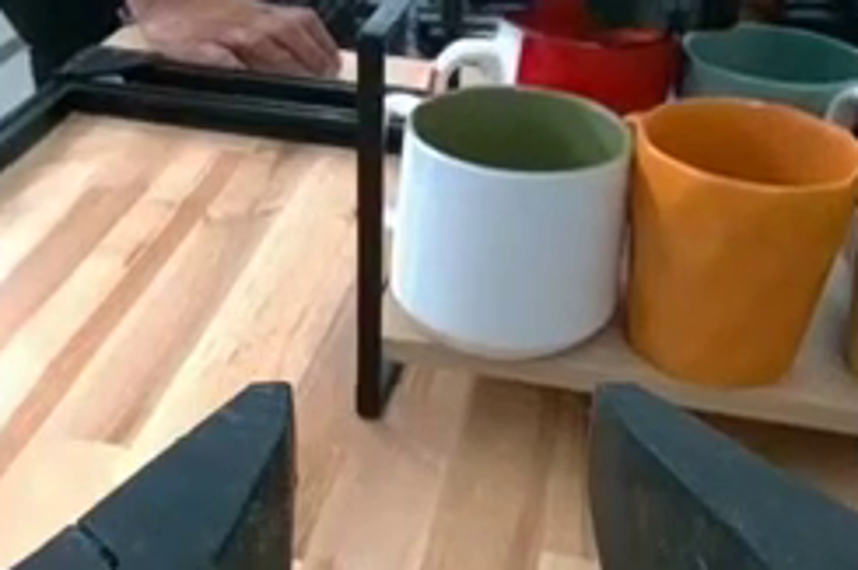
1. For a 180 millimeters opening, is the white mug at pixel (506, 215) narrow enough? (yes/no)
Yes
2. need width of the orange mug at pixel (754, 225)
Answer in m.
0.078 meters
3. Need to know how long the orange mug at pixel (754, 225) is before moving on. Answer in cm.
12.3 centimeters
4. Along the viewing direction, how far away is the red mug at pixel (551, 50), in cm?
52.6 centimeters
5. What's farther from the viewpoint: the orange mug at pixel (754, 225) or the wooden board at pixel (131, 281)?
The wooden board
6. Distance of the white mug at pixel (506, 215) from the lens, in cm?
44.5 centimeters
